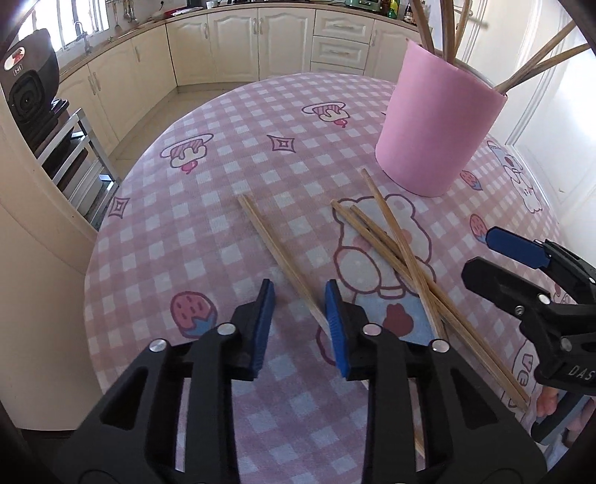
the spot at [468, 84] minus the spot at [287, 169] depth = -4 inches
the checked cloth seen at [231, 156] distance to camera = 7 inches
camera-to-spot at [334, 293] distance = 4 inches
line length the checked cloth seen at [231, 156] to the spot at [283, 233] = 3 inches
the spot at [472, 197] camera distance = 7 inches
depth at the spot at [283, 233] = 6 inches
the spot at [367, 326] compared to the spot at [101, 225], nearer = the spot at [367, 326]
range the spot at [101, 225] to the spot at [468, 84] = 11 inches
